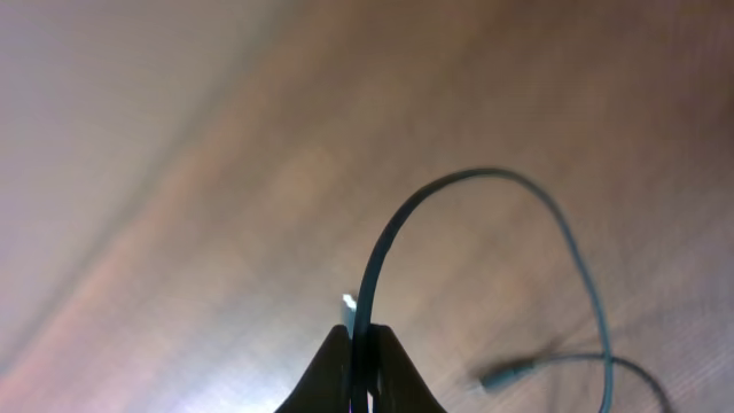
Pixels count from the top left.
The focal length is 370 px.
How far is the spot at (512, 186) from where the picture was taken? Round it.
28 cm
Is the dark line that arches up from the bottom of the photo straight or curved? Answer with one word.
Curved
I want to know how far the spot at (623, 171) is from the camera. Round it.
26 cm
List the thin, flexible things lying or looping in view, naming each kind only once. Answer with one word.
Cable
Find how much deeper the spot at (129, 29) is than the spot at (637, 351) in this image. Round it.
12 cm
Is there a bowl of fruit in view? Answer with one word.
No
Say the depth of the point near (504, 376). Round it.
26 cm
